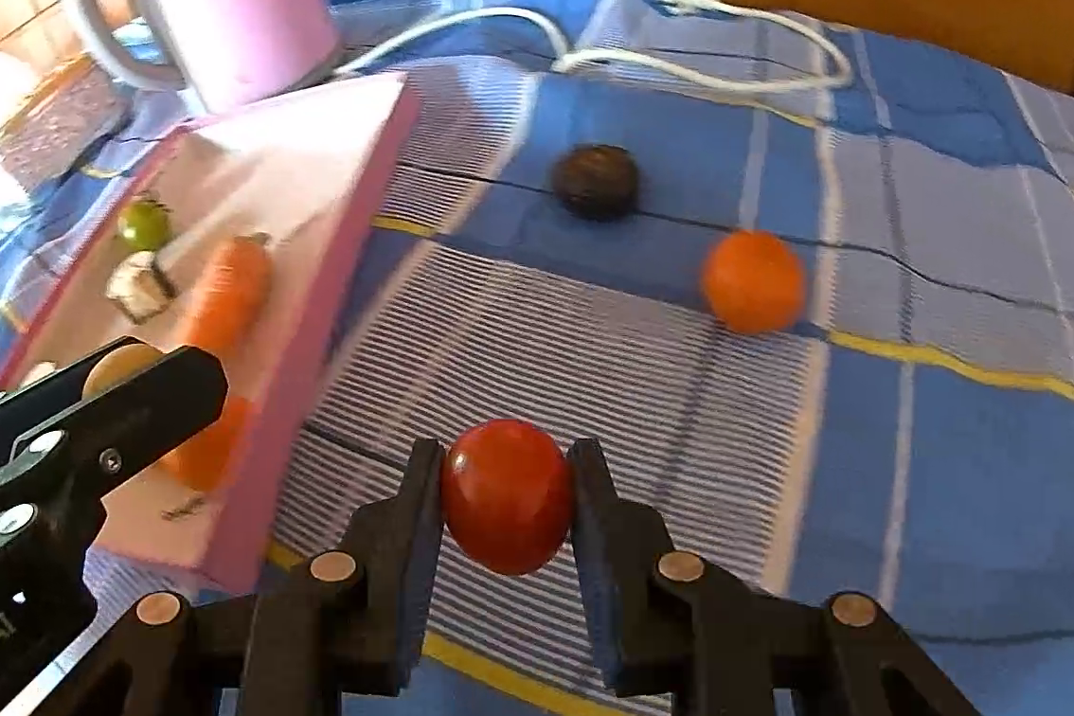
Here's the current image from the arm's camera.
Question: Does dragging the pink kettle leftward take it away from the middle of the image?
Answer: Yes.

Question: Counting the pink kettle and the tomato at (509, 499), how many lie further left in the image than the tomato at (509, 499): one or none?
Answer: One.

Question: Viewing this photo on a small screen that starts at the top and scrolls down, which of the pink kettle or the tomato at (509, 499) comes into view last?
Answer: The tomato.

